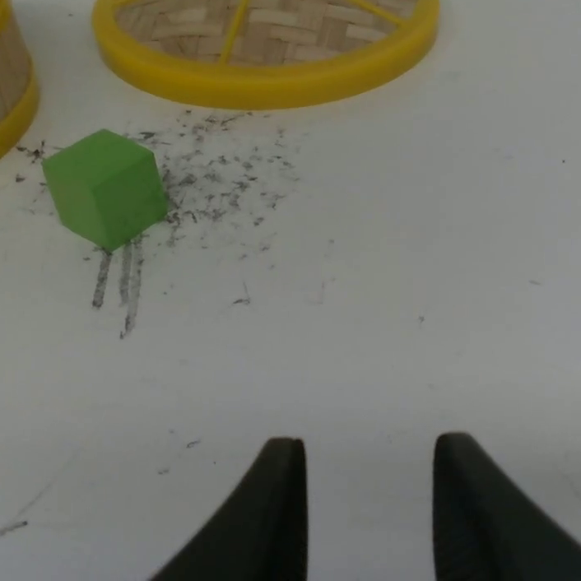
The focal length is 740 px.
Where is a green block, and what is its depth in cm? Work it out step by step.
Position in the image: (103, 174)
Endpoints: (81, 140), (133, 237)
Apparent size = sqrt((133 - 81)^2 + (237 - 140)^2) = 110 px
Actual size: about 4.7 cm
Depth = focal length * actual size / apparent size = 740 * 4.7 / 110 = 31.6 cm
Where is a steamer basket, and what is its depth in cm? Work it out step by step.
Position in the image: (249, 48)
Endpoints: (99, 48), (429, 48)
Apparent size = 429 - 99 = 330 px
Actual size: about 19.7 cm
Depth = focal length * actual size / apparent size = 740 * 19.7 / 330 = 44.2 cm
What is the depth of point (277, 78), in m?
0.411
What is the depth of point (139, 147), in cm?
32.6
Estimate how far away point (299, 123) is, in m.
0.408
